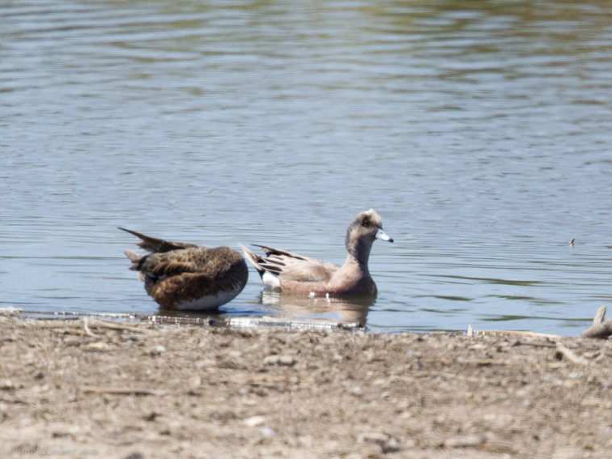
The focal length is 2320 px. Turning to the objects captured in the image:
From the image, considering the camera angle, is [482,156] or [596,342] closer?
[596,342]

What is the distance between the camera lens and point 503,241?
25715mm

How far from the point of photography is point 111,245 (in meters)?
24.6

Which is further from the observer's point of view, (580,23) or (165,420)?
(580,23)

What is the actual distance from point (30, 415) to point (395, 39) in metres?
52.1

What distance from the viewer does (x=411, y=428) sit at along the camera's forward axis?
1126cm

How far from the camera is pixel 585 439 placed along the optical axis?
11.2 meters

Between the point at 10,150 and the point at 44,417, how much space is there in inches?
944

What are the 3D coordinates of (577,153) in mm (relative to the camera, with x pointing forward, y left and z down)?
(35274, -4124, -1155)

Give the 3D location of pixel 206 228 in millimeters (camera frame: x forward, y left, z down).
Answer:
(26283, 1131, -9)

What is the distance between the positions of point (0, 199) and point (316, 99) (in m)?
16.8

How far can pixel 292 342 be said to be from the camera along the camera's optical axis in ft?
48.7

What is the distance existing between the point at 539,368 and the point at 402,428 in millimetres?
2611

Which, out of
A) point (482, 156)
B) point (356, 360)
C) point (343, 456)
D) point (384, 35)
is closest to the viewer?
point (343, 456)

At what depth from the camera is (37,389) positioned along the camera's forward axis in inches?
480

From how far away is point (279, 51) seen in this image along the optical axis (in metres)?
58.9

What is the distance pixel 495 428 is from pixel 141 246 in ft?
31.0

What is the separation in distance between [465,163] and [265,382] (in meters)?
21.5

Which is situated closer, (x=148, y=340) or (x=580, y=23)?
(x=148, y=340)

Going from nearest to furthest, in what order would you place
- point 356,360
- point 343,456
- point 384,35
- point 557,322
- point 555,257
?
point 343,456
point 356,360
point 557,322
point 555,257
point 384,35

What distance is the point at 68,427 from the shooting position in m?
10.9

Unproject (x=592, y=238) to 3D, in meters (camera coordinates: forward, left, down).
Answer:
(26.10, -3.22, 0.10)

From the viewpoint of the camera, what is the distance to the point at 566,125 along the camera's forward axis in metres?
39.7
